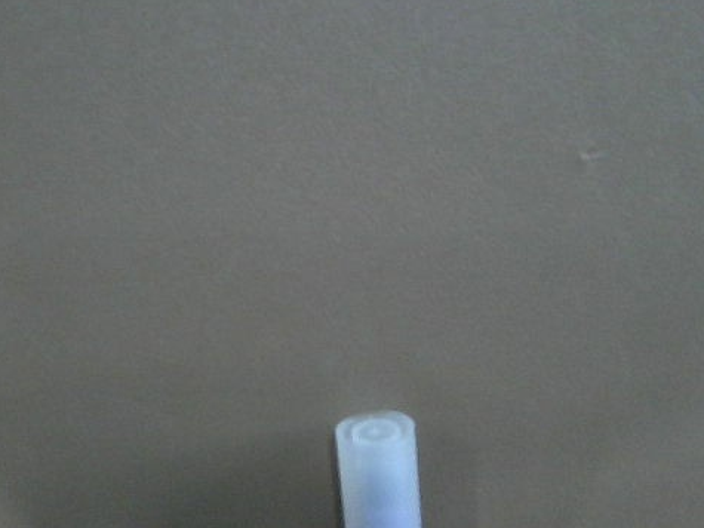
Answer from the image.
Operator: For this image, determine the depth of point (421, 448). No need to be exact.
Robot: approximately 15cm
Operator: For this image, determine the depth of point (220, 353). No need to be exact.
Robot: approximately 14cm
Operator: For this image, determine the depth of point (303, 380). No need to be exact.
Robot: approximately 14cm
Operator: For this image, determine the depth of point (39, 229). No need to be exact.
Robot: approximately 13cm
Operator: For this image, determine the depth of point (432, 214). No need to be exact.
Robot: approximately 13cm
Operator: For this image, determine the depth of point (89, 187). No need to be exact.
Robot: approximately 13cm
